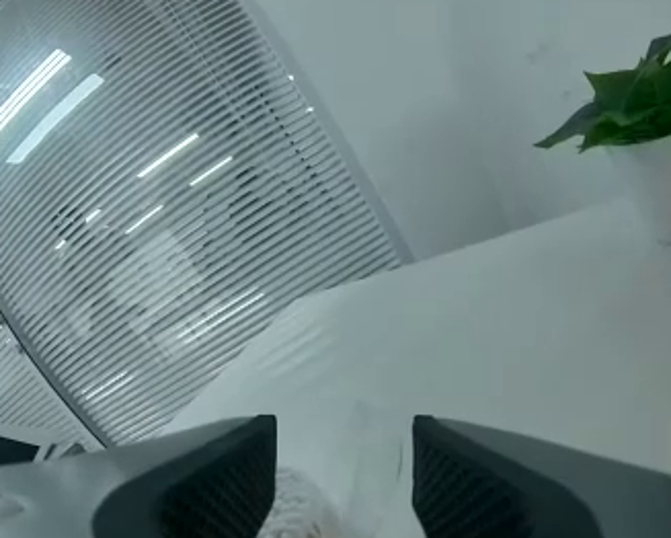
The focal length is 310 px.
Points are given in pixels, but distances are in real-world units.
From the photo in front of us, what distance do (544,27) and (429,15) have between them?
0.265 meters

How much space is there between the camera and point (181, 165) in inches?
26.97

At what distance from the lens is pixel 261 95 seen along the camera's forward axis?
674mm

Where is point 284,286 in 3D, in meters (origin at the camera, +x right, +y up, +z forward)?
(-0.131, -0.045, 0.782)

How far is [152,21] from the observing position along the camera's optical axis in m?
0.587

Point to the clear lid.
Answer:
(351,497)

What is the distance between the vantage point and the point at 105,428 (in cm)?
79.9

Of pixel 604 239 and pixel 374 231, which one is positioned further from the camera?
pixel 374 231

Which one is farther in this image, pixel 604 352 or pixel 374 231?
pixel 374 231

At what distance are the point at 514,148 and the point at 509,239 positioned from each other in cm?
29.6

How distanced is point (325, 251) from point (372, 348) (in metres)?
0.434

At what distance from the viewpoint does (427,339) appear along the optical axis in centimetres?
32.4

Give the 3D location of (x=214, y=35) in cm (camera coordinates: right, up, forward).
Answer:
(-30.1, 57.2, 62.3)

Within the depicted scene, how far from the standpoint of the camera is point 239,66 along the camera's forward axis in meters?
0.650

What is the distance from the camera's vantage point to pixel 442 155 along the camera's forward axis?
2.242 feet

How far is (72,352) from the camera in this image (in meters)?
0.738

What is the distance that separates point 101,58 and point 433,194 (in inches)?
36.61

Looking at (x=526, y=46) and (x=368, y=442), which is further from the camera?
(x=526, y=46)
